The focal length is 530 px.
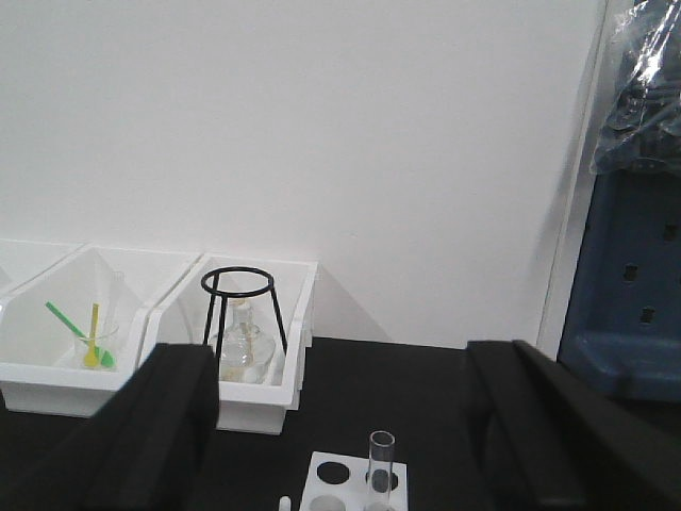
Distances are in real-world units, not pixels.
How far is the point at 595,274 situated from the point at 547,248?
0.065m

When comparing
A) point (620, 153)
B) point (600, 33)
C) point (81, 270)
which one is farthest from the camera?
point (81, 270)

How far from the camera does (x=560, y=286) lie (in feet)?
2.296

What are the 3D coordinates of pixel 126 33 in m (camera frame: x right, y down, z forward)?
(-0.255, -0.247, 0.638)

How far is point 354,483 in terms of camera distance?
1.199 feet

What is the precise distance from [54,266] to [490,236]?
54.8 cm

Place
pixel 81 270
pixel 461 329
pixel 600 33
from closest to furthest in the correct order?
pixel 600 33 → pixel 81 270 → pixel 461 329

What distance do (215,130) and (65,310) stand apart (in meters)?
0.287

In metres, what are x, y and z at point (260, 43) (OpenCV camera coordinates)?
(-0.094, -0.235, 0.635)

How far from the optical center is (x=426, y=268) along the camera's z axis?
71.3 cm

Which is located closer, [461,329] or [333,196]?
[333,196]

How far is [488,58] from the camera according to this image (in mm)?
630

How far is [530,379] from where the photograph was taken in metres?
0.097

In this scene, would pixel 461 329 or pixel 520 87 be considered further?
pixel 461 329

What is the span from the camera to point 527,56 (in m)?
0.628

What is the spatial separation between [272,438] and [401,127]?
1.286 ft

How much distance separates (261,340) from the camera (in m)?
0.622

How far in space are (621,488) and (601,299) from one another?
2.256ft

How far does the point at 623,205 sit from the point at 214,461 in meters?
0.547

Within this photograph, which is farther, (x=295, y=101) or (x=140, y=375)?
(x=295, y=101)

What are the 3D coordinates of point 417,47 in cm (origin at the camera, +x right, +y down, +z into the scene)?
(9.5, -22.8, 62.9)

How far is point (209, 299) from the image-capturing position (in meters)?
0.687

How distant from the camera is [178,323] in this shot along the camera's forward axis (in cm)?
59.3
